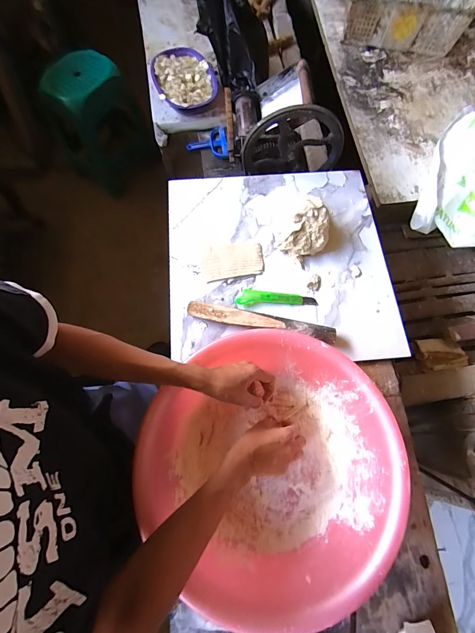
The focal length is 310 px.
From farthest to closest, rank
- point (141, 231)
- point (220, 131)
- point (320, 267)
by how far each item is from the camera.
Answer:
point (141, 231), point (220, 131), point (320, 267)

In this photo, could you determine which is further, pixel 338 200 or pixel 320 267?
pixel 338 200

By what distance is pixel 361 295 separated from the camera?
27.05 inches

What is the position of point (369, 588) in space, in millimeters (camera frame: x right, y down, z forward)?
(181, 371, 422)

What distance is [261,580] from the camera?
46.6 cm

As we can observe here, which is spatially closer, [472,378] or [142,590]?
[142,590]

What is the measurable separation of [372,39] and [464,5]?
1.068 feet

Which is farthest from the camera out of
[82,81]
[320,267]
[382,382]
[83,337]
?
[82,81]

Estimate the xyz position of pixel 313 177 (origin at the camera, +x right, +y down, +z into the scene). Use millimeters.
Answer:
(195, -357, 796)

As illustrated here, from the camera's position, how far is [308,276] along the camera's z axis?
2.283 ft

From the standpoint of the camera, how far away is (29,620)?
24.5 centimetres

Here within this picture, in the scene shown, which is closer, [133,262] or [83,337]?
[83,337]

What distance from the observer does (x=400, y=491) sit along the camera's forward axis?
46.3 cm

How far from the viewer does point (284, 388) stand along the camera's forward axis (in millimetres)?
622

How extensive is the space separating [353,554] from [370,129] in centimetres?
128.0

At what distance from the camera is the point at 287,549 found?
521 mm

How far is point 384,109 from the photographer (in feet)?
3.853

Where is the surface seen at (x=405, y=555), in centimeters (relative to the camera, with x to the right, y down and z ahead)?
(29.4, 42.0, 54.2)

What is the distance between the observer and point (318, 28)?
1329 mm

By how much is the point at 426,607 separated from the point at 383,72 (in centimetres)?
165.7

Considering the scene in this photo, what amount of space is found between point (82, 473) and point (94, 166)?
1705 millimetres

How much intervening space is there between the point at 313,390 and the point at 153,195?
1514mm

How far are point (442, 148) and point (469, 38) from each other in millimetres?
743
